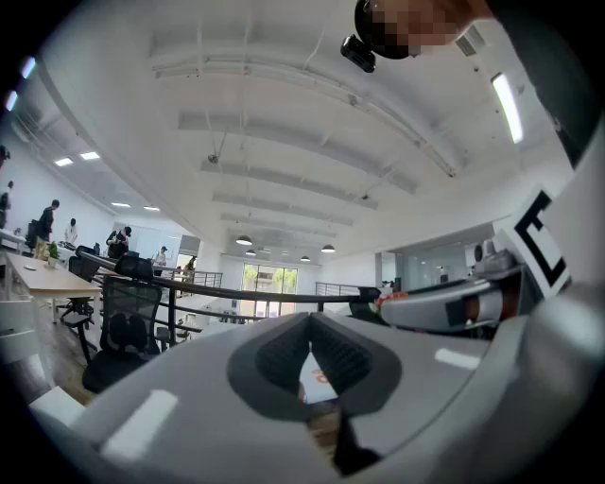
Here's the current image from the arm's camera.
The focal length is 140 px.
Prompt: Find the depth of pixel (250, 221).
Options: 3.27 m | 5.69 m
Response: 5.69 m

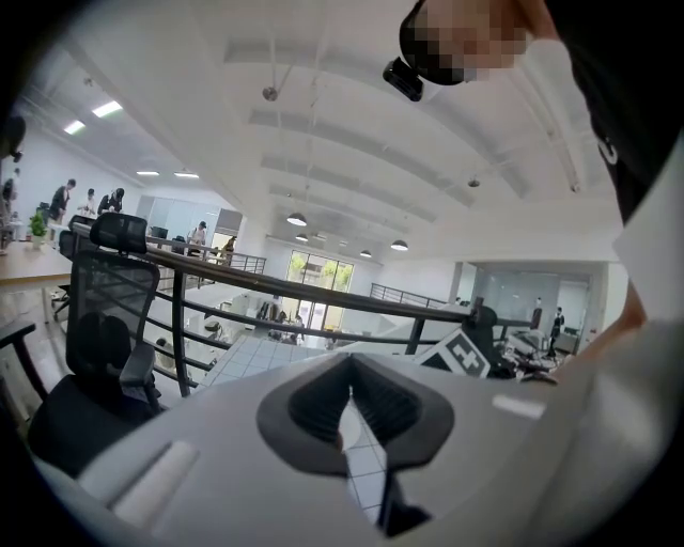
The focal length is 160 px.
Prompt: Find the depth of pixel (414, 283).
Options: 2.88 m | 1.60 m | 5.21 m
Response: 5.21 m

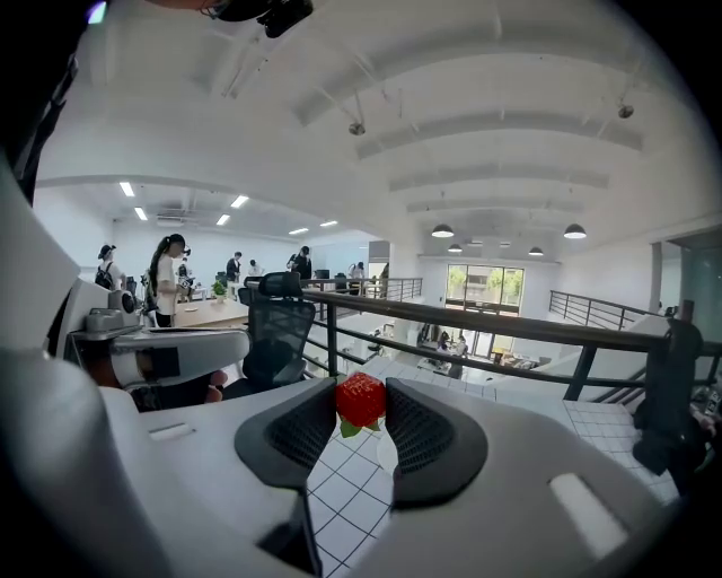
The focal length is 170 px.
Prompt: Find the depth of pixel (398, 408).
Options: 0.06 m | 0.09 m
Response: 0.09 m

